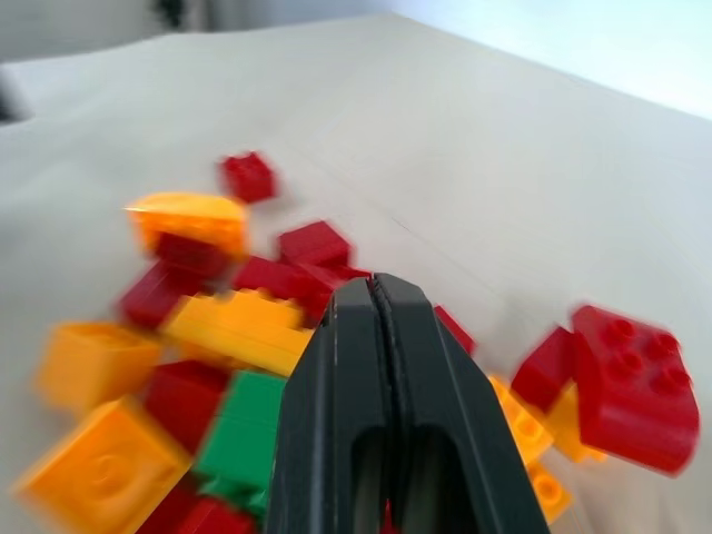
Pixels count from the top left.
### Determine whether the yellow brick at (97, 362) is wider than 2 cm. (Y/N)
Y.

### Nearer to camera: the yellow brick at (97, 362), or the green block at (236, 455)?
green block

